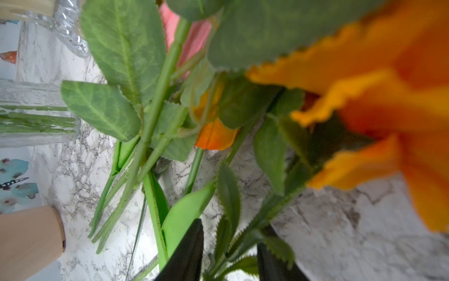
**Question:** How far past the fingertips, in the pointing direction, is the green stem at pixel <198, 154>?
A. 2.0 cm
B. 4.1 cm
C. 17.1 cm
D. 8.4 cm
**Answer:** A

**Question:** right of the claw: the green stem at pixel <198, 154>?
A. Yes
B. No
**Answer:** B

